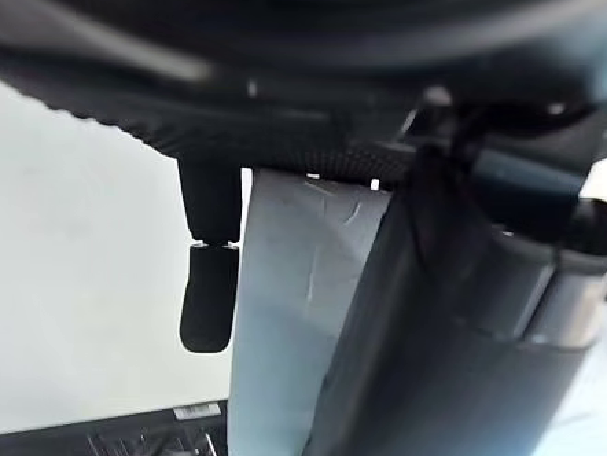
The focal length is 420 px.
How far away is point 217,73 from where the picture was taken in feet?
0.167

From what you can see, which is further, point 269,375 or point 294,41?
point 269,375

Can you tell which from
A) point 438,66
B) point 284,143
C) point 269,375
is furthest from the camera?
point 269,375

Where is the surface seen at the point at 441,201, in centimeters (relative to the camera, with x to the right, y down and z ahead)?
(1.8, -0.4, 5.4)

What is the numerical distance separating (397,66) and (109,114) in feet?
0.128

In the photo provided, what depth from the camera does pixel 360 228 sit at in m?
0.098

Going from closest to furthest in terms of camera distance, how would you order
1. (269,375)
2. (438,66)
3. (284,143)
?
(438,66) → (284,143) → (269,375)

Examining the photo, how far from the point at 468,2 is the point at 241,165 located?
0.075m

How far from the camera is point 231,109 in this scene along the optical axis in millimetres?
55

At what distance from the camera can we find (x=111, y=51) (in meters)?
0.050

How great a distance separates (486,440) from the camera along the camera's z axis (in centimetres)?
5.6

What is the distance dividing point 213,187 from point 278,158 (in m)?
0.044

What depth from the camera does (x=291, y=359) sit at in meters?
0.093

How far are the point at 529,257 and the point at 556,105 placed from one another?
2.0cm

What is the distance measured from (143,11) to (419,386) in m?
0.055

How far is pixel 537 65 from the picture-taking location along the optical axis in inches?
1.87

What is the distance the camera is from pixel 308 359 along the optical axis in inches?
3.64

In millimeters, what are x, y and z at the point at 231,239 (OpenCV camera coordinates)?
(-24, 4, 145)

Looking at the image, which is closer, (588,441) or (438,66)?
(438,66)

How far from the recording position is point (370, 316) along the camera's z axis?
64 millimetres

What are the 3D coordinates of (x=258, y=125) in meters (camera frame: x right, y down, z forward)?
(-0.006, -0.014, 0.060)

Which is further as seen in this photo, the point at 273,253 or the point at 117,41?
the point at 273,253

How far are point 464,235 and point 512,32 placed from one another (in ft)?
0.073
